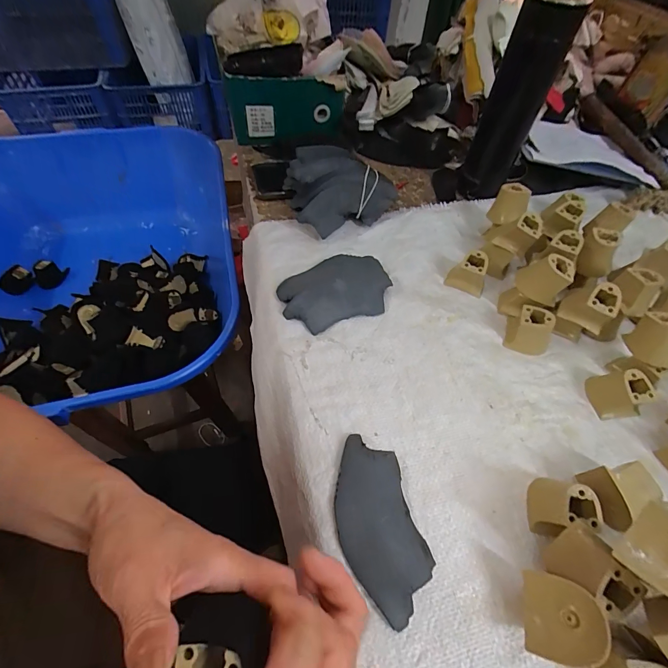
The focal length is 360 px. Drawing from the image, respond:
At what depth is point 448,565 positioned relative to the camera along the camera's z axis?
0.266m

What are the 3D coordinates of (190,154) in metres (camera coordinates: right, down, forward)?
(-0.302, -0.377, 0.757)

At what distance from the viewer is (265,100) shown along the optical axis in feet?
1.691

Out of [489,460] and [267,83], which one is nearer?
[489,460]

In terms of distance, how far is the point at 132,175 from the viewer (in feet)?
2.564

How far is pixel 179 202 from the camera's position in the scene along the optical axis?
2.655 ft

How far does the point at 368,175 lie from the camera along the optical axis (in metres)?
0.454

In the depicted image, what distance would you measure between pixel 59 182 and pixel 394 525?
2.922ft

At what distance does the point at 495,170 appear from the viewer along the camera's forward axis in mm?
516

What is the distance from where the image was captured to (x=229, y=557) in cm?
19.4

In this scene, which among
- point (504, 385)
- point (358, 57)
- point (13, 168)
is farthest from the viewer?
point (13, 168)

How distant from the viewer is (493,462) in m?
0.313

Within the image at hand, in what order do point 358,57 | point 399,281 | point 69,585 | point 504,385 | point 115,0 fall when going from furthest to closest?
1. point 115,0
2. point 358,57
3. point 399,281
4. point 504,385
5. point 69,585

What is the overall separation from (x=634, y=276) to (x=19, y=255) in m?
0.976

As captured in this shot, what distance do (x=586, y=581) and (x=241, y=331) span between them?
3.445 ft

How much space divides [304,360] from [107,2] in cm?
171.1

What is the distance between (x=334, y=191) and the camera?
445 millimetres

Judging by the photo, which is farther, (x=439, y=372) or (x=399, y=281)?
(x=399, y=281)

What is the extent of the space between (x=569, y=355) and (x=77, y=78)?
191.0 centimetres

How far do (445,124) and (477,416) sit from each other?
52.3 centimetres

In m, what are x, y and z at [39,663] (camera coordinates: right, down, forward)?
(-0.209, 0.234, 0.255)

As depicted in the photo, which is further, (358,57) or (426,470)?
(358,57)

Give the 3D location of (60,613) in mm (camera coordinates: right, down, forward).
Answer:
(-205, 209, 270)
